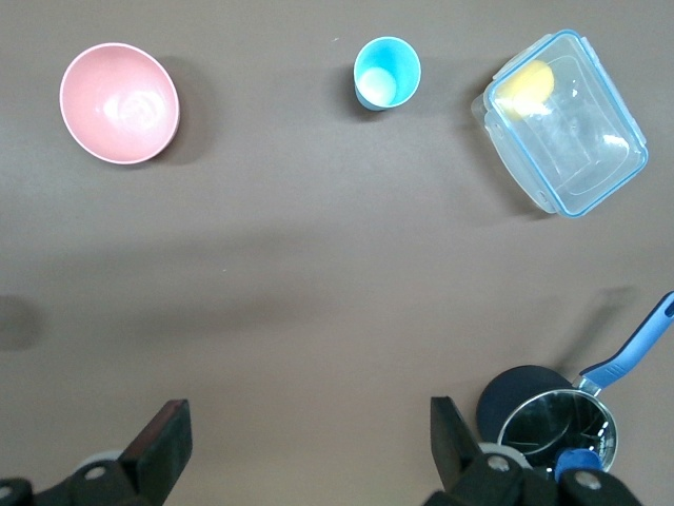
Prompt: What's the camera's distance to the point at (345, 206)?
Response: Somewhere near 0.555 m.

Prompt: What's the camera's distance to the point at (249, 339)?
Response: Somewhere near 0.579 m.

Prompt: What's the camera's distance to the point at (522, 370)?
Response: Somewhere near 0.597 m.

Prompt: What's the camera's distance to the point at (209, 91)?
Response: Somewhere near 0.519 m.

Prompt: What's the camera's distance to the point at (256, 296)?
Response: Somewhere near 0.569 m.

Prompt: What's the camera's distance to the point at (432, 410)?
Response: Somewhere near 0.143 m.

